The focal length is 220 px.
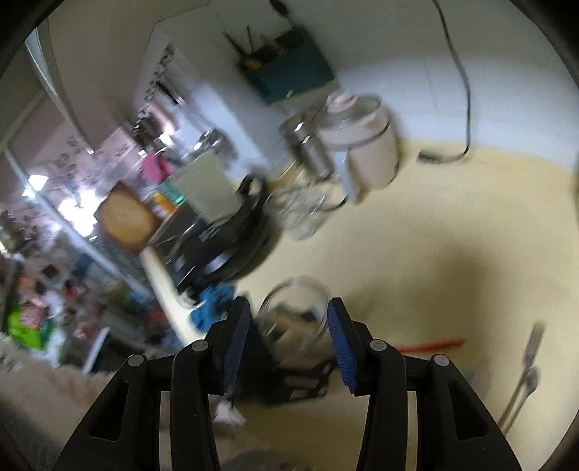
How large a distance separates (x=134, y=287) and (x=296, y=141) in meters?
1.384

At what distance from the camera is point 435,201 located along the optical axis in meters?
0.378

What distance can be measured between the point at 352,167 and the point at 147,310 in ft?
5.136

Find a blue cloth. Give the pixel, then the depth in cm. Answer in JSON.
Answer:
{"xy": [214, 301], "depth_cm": 47.6}

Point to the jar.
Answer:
(293, 315)

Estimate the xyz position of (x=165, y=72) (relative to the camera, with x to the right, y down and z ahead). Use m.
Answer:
(-0.369, -0.534, 0.448)

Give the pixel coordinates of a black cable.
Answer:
(468, 109)

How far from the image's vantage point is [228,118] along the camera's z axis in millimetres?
537

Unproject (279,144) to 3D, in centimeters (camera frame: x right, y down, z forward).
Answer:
(-1.8, -31.8, 64.0)

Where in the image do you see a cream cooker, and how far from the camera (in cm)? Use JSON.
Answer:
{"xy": [362, 145], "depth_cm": 39.7}

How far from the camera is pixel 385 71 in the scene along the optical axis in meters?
0.344

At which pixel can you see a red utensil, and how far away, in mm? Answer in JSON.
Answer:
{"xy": [431, 344], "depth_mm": 243}

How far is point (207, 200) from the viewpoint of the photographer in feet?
1.700

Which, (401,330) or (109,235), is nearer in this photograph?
(401,330)

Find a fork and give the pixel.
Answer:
(532, 344)

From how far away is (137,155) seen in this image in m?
1.070

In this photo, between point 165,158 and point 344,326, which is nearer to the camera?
point 344,326

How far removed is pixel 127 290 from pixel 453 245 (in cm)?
167.4

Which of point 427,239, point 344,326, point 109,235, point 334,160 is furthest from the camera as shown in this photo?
point 109,235

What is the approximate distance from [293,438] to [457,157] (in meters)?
0.657

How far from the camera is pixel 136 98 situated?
0.671 meters

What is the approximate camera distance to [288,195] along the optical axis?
20.71 inches

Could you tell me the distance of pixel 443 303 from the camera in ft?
0.878
